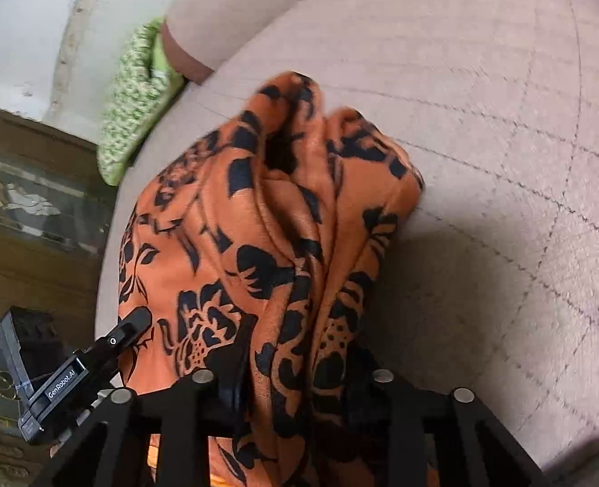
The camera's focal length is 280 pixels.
[INFO] the green patterned cushion near [135, 97] distance from lens: 56.7 cm
[INFO] point [162, 137] camera distance: 63.8 cm
[INFO] point [447, 148] camera range: 14.3 cm
[INFO] Distance (the green patterned cushion near [135, 97], point [447, 148]): 74.5 cm
[INFO] closer to viewer point [492, 174] vs point [463, 101]: point [492, 174]
[INFO] point [452, 141] observed depth: 14.1 cm
[INFO] point [448, 342] depth value: 11.5 cm
